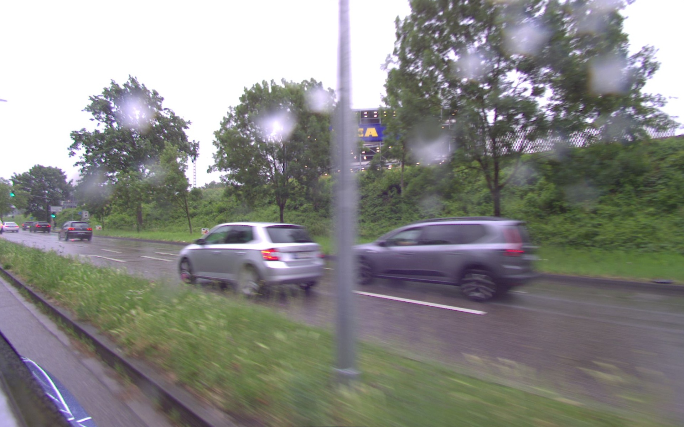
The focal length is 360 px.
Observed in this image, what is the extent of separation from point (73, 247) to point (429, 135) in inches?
913

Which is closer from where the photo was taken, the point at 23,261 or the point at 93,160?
the point at 23,261

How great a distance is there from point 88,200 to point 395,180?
1742 inches

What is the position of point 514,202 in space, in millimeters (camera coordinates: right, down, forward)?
(10717, -562, 21446)

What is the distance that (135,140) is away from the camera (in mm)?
51585

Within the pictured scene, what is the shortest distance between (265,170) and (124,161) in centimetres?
3682

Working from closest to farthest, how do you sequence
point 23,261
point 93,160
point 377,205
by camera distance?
point 23,261 → point 377,205 → point 93,160

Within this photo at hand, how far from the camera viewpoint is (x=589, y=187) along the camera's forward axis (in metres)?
12.4

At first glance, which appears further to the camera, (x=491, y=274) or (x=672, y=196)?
(x=672, y=196)

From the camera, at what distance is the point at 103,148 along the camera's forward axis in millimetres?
46474

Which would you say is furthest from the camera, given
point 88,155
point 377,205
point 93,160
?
point 88,155

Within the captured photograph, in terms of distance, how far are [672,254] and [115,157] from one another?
59.0 metres

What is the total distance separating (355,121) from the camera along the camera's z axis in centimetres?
259

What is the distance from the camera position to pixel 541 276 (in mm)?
6147

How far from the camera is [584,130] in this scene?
1174cm

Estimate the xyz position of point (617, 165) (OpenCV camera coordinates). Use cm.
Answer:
(1042, -167, 1316)

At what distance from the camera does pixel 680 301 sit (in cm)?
907

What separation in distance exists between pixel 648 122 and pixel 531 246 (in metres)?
16.7

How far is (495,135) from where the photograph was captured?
559 inches

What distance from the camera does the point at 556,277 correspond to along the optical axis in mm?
5974

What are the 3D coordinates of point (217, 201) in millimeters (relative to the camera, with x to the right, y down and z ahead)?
(-16483, -1433, 49046)

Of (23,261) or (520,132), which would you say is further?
(520,132)

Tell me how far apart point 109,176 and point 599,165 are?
178 ft
